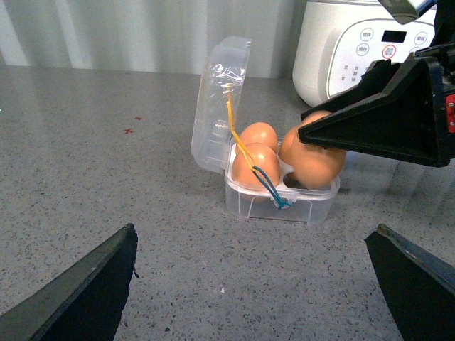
Input: lateral/vertical alignment correction for the white rice cooker at (x=355, y=50)
Give it in inches. Number only. Positive means right and up.
Output: (+6.8, +0.9)
Input: Is the box at (x=278, y=202) less than 3.9 in from the gripper's fingertips?
Output: no
Input: In gripper-forward terms, how far away is the white rice cooker at (x=355, y=50) from the tips? Give it in inches. Number only.
Output: 13.8
